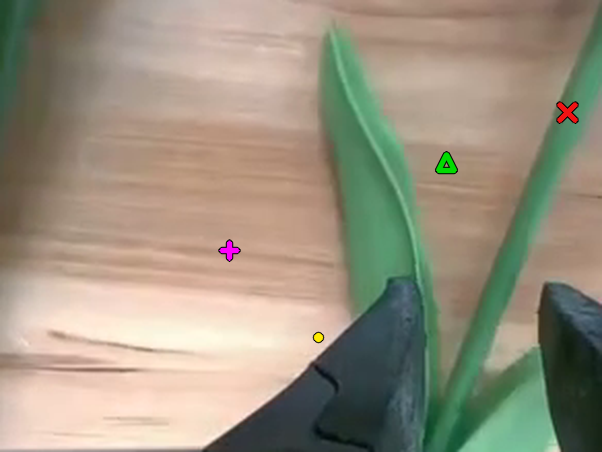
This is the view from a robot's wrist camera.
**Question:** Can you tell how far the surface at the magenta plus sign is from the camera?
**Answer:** The depth is 0.127 m.

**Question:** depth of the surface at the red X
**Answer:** About 0.108 m.

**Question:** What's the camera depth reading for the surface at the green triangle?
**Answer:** Close to 0.117 m.

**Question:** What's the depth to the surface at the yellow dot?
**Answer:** 0.132 m or so.

